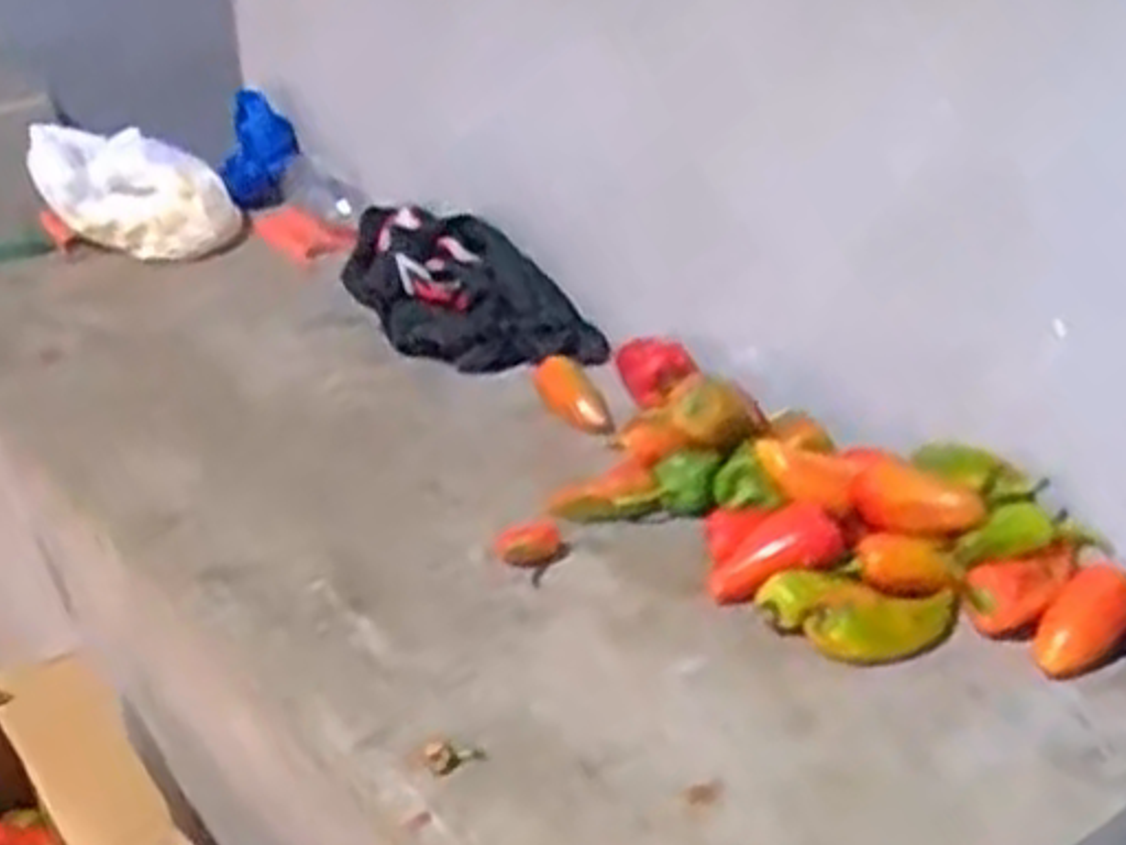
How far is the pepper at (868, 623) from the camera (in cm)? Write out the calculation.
Edge pixels: (753, 602), (952, 630)
Physical span: about 11.9 cm
Span in the image = sqrt((952 - 753)^2 + (630 - 602)^2) = 201 px
Focal length: about 1440 px
Depth = focal length * physical span / span in the image = 1440 * 11.9 / 201 = 85.3 cm
